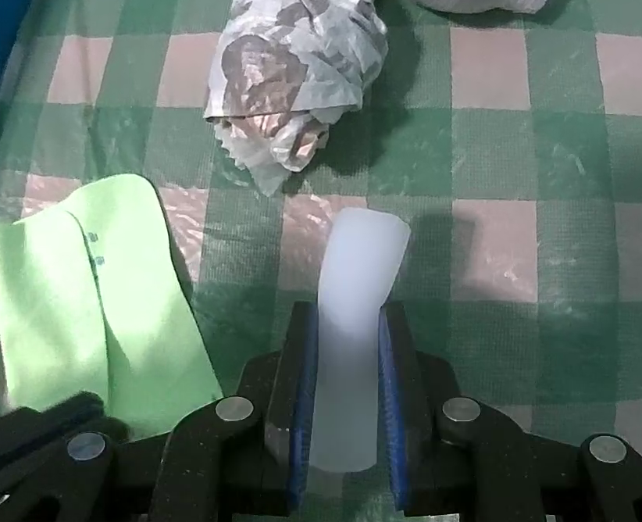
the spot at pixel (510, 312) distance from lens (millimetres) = 152
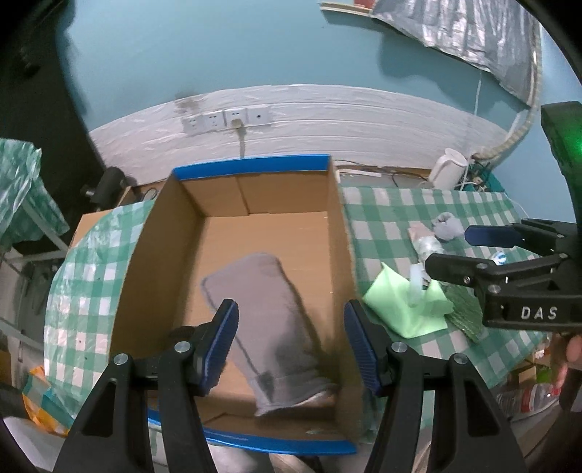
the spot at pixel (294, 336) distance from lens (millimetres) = 216
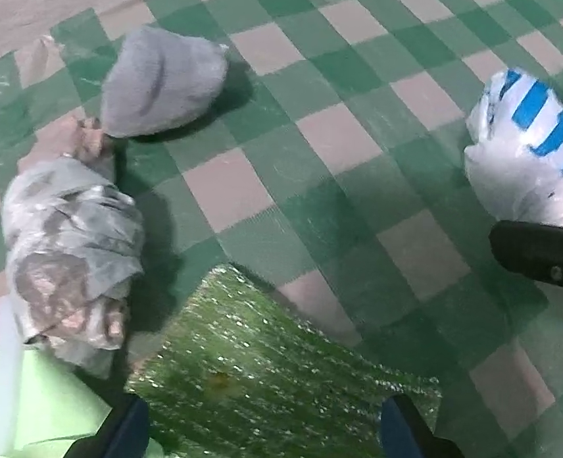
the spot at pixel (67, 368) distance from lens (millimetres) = 121
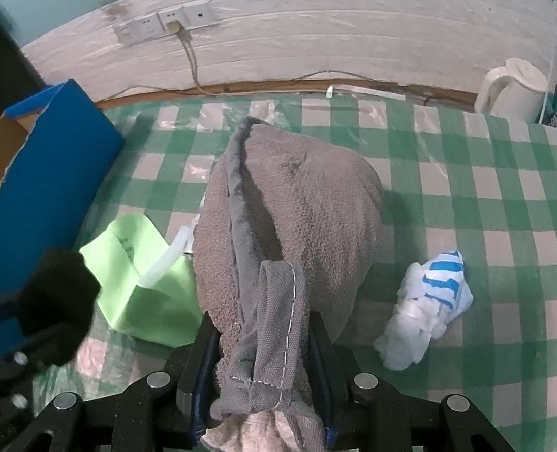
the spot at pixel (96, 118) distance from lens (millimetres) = 295
